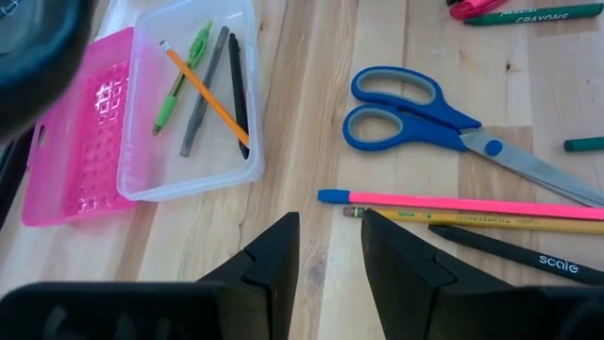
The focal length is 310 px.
1. If depth keying removed only the more distant of the pink pencil located at column 472, row 203 and the orange pencil located at column 202, row 93, would the orange pencil located at column 202, row 93 stay in the picture?
no
2. Would the orange pencil located at column 202, row 93 lead if the pink pencil located at column 472, row 203 and the orange pencil located at column 202, row 93 got reeled in toward the camera together?
no
3. Is it true that the pink pencil located at column 472, row 203 is anywhere but the right half of the image?
no
4. If this photo were cropped to just its left half, would most of the pink pencil located at column 472, row 203 survive the crop?
no
5. Suppose you tipped the photo onto its side so its top edge faced right. Which of the green pen located at column 166, row 110 or the pink pencil located at column 472, row 203 would sit nearer the left edge?
the pink pencil
6. Suppose a robot must pull the orange pencil located at column 202, row 93, not push it, so it lines up with the image centre. Which side of the orange pencil located at column 202, row 93 should the gripper hold, right or left?
right
